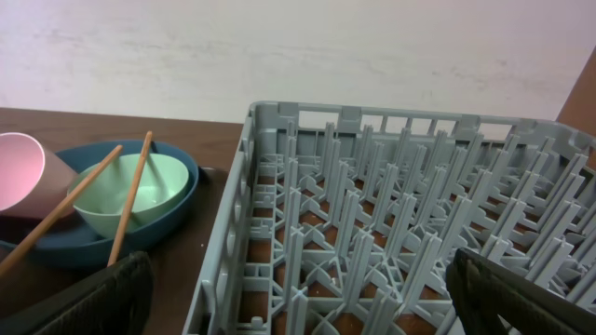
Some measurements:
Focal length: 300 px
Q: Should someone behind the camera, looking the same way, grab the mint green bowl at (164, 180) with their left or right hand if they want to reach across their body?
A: right
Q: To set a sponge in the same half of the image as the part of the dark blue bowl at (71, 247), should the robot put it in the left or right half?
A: left
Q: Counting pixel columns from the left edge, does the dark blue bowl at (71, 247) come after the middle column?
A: no
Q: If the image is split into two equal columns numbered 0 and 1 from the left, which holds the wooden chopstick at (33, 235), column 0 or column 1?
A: column 0
